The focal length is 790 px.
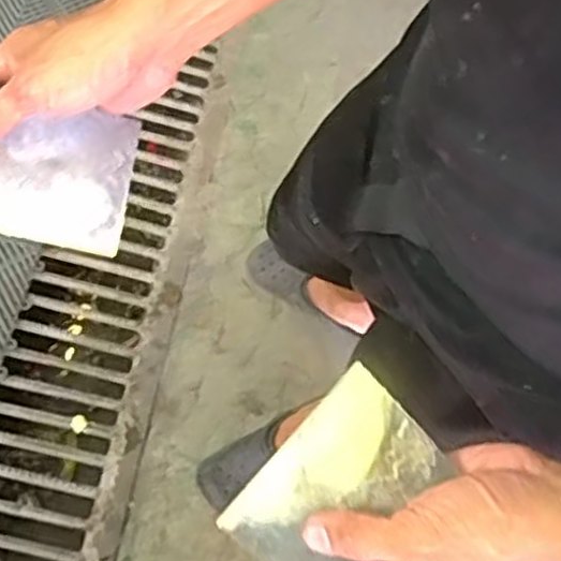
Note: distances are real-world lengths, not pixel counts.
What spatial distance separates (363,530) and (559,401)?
0.447ft

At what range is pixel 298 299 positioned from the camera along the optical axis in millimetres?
1381

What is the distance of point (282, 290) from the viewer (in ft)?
4.518

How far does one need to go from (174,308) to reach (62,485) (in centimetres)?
33.9

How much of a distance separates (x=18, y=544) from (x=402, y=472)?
3.136ft

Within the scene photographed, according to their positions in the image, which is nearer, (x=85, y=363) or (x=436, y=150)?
(x=436, y=150)

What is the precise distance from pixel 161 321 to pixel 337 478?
94.0 cm

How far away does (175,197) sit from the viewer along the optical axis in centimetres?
148.5

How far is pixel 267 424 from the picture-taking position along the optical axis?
1.306 m

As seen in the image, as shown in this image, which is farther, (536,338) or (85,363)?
(85,363)

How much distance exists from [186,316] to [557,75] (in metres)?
1.119

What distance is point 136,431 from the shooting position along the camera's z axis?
1326mm

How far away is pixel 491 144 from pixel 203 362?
41.40 inches

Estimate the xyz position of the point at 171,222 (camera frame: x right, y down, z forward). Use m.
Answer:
(-0.206, -0.110, 1.467)

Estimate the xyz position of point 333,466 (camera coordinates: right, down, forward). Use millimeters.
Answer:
(29, 106, 471)

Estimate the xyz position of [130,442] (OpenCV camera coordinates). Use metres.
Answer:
(-0.250, 0.265, 1.322)

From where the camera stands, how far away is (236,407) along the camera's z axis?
1342mm

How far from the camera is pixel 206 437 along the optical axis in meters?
1.325

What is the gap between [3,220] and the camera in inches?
20.27

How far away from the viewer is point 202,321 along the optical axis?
1.379 m
